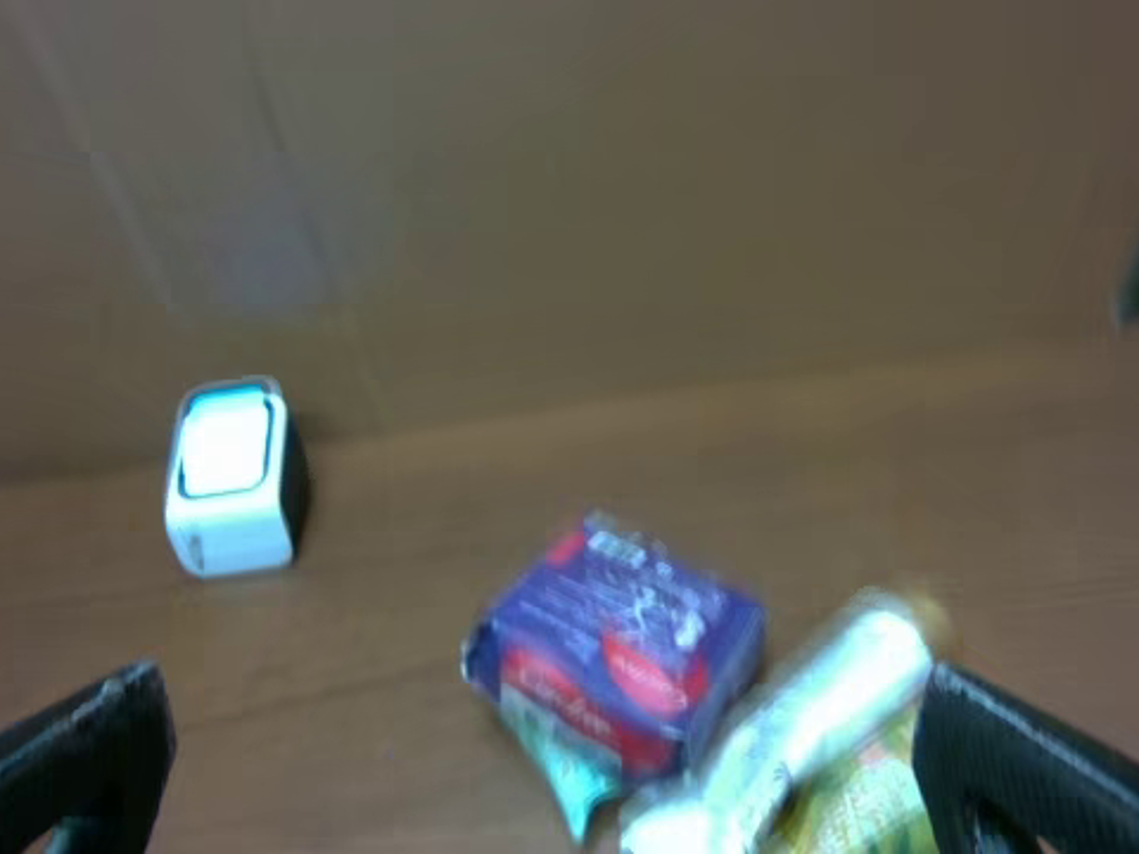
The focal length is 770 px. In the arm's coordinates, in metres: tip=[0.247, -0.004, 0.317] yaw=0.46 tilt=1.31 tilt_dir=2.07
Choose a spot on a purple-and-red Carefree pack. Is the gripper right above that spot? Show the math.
Purple-and-red Carefree pack: pixel (618, 639)
Where the gripper would land: below the image
Gap right in the image: about 0.002 m
Gap up in the image: about 0.185 m
Image right, in the arm's axes = (cos(yaw), sin(yaw)) = (cos(0.46), sin(0.46)) = (0.896, 0.444)
Image up, in the arm's axes = (-sin(yaw), cos(yaw)) = (-0.444, 0.896)
Move = gap right * image right + gap up * image up = 0.002 * (0.896, 0.444) + 0.185 * (-0.444, 0.896) = (-0.080, 0.167) m
Target = tip + move = (0.247, -0.004) + (-0.080, 0.167) = (0.167, 0.163) m
Distance to move = sqrt((-0.080)^2 + 0.167^2) = 0.185 m
Lined up (within 0.02 m)? 0.185 >= 0.02, so no
